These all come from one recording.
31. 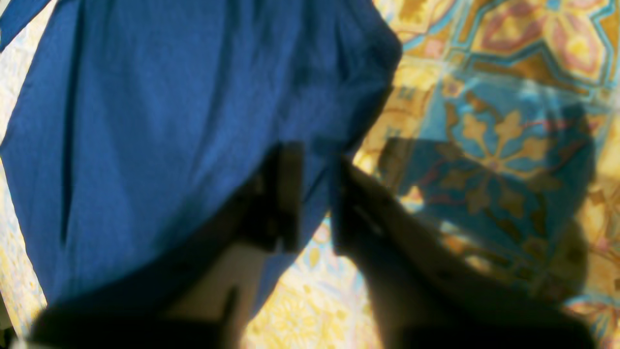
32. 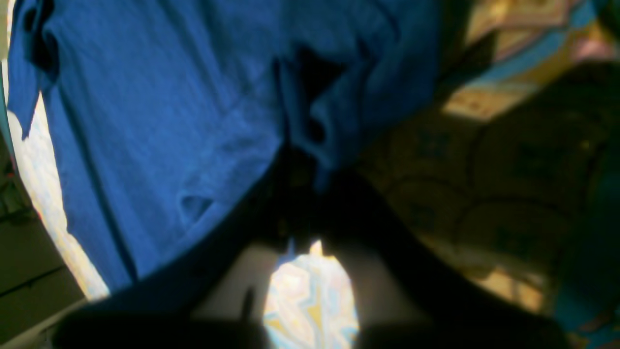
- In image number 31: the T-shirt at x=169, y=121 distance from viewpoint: 26.8 cm
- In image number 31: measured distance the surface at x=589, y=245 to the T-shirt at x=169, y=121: 33.4 cm
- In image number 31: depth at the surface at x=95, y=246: 34.7 cm
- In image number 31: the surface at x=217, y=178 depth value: 24.8 cm
